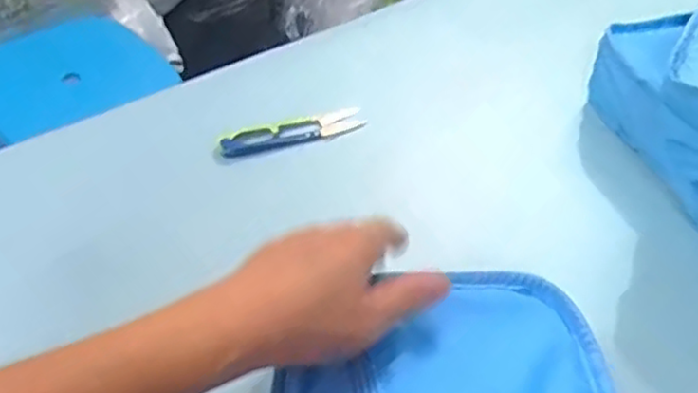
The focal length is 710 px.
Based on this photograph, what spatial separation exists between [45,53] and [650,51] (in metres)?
0.854

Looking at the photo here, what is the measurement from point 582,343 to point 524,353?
3.7 centimetres

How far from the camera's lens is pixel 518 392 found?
1.115 feet

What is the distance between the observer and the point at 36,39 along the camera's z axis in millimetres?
1045

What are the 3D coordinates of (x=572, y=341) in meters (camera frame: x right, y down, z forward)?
(0.117, 0.076, 0.369)

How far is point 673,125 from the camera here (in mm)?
465

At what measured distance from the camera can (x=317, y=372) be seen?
1.119ft

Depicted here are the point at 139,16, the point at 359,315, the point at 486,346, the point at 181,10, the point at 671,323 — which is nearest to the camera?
the point at 359,315

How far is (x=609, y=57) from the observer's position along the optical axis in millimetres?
573

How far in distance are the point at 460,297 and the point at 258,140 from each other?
23.3cm

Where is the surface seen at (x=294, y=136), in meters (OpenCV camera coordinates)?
(-0.042, -0.047, 0.549)

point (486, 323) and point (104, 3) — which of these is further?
point (104, 3)

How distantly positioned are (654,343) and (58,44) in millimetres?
928

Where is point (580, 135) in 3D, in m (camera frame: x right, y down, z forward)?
(0.193, -0.051, 0.588)

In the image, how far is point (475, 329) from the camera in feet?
1.178

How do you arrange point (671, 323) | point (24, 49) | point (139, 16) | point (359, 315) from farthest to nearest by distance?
point (139, 16) → point (24, 49) → point (671, 323) → point (359, 315)

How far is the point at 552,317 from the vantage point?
1.239 ft

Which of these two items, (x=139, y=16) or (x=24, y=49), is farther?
(x=139, y=16)

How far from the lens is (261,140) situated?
54.1 centimetres

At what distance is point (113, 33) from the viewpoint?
1.082 meters

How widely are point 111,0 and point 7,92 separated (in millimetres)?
254

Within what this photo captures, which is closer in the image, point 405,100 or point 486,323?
point 486,323

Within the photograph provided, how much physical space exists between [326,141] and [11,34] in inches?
29.92
